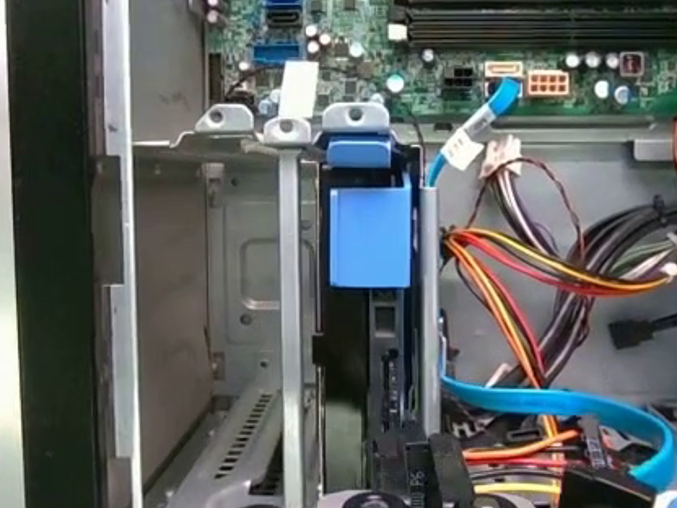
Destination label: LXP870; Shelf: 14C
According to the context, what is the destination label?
It is LXP870.
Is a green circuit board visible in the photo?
Yes, it is visible.
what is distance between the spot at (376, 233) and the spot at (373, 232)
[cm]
0.1 centimeters
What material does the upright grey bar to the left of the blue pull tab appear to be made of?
The bar appears to be made of metal.
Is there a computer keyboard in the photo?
No, there is no computer keyboard in view.
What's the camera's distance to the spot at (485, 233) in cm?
25.6 centimeters
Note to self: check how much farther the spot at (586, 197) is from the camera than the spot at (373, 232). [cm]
14.1 centimeters
